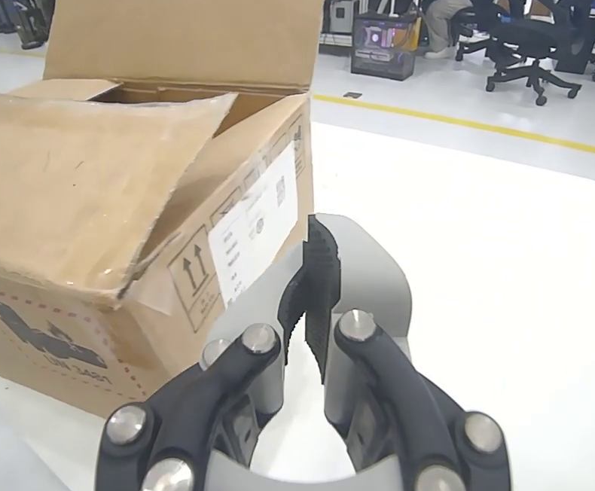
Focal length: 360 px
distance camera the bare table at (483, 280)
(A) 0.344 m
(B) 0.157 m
A
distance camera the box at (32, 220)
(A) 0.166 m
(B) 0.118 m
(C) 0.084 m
A
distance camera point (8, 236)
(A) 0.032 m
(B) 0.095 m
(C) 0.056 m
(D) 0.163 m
D
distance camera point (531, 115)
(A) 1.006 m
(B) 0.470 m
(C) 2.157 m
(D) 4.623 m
C
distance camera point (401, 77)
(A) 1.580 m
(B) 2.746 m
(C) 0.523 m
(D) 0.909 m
B
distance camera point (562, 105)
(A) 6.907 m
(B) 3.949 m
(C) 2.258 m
C
